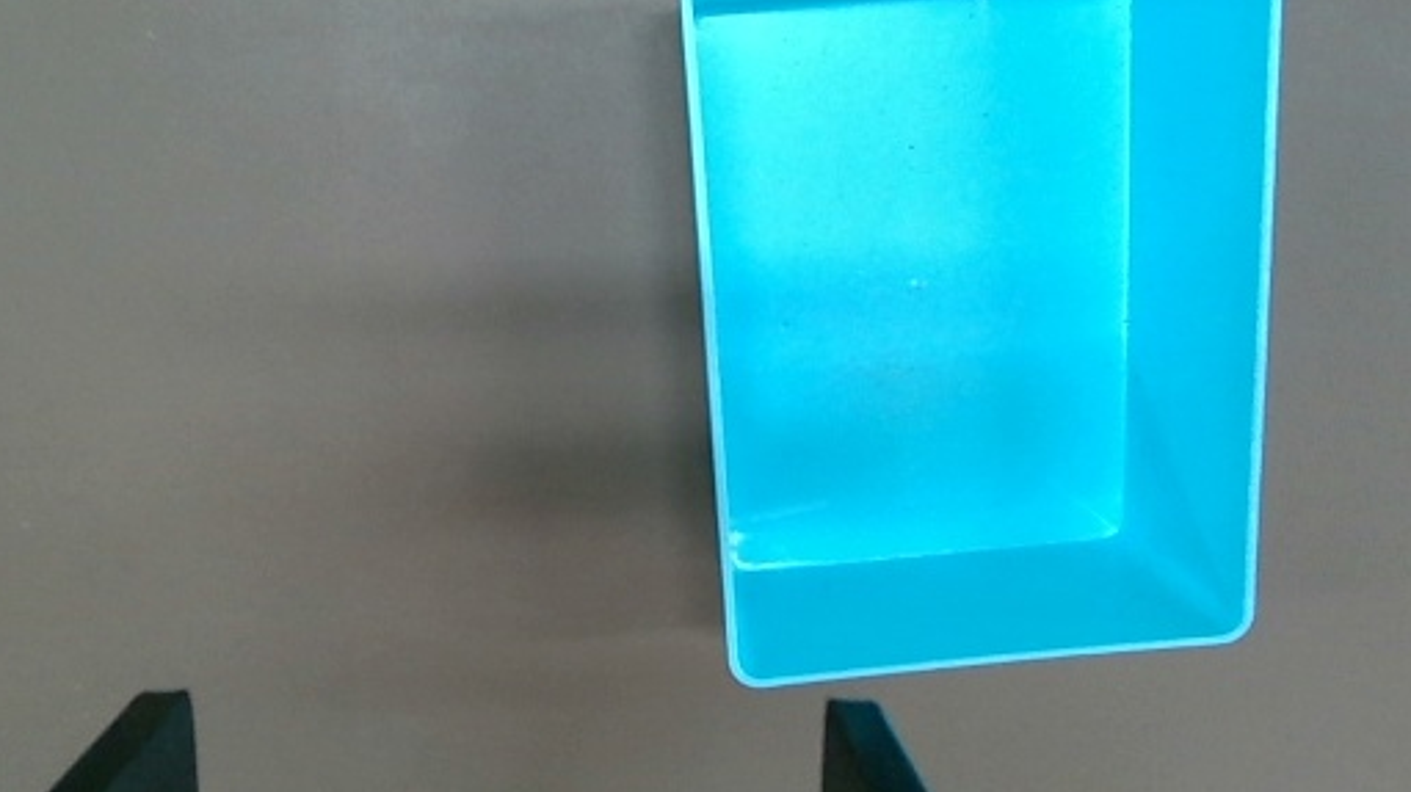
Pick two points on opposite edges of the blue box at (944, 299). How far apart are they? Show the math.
Actual size ~ 25.1 cm
Opposite edges: (704, 317), (1268, 276)
Size in pixels = sqrt((1268 - 704)**2 + (317 - 276)**2) = 565 px
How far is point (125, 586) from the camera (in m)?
0.582
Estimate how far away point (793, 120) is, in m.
0.531
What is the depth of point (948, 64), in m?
0.525
